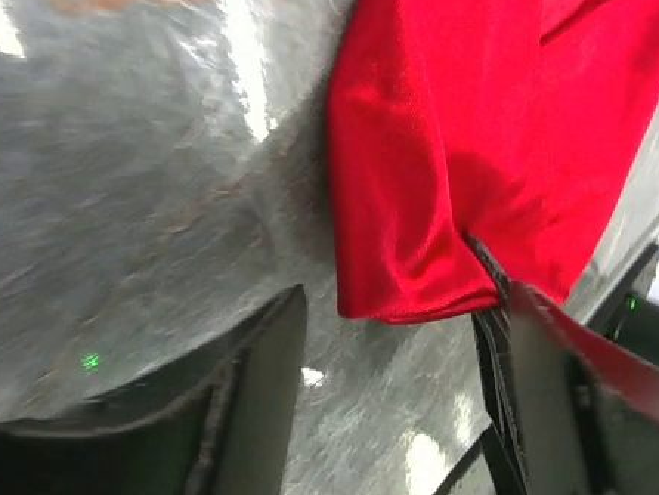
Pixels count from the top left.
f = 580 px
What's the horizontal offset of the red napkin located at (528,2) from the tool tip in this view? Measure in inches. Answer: right 1.7 inches
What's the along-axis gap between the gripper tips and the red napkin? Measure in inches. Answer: about 4.3 inches
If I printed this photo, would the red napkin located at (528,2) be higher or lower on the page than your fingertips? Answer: higher
